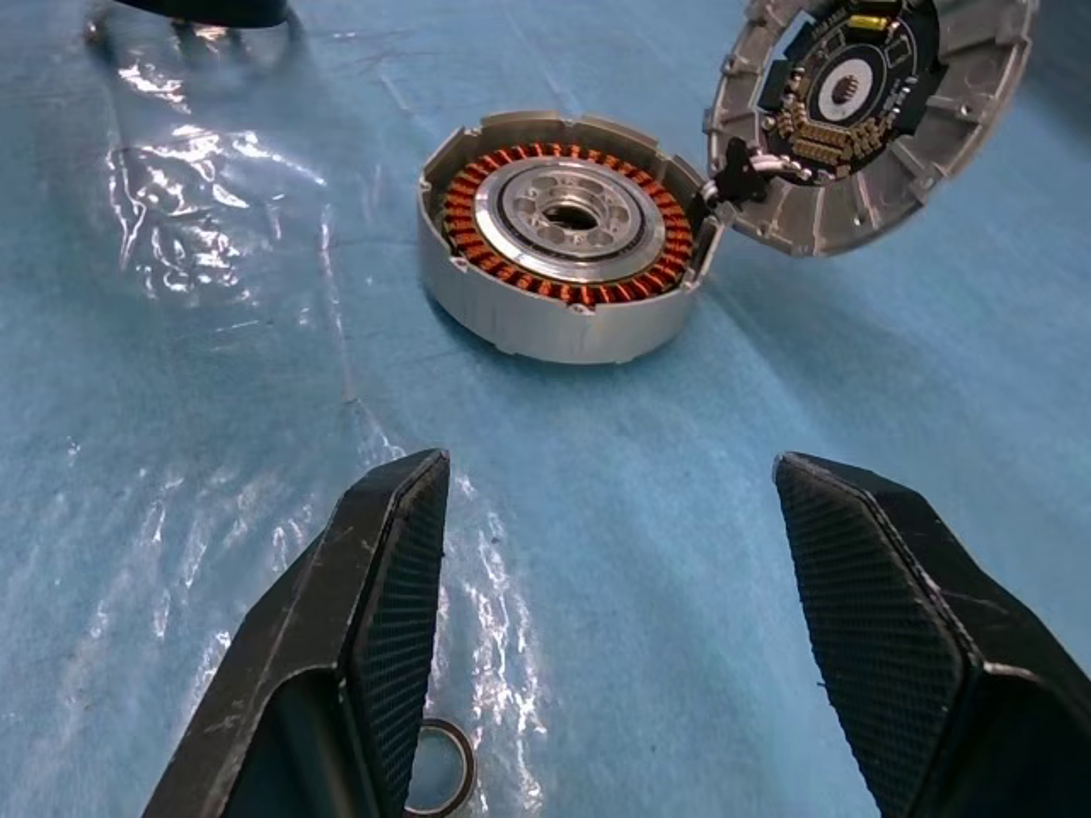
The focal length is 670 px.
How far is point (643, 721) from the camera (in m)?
0.15
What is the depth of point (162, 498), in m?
0.16
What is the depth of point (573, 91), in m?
0.30
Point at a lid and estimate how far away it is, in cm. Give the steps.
Position in the image: (880, 94)
Opposite edges: (706, 127), (994, 127)
Size in pixels = 994 − 706 = 288 px
Actual size ≈ 7.8 cm
Distance from the camera = focal length × actual size / size in pixels = 670 × 7.8 / 288 = 18.1 cm
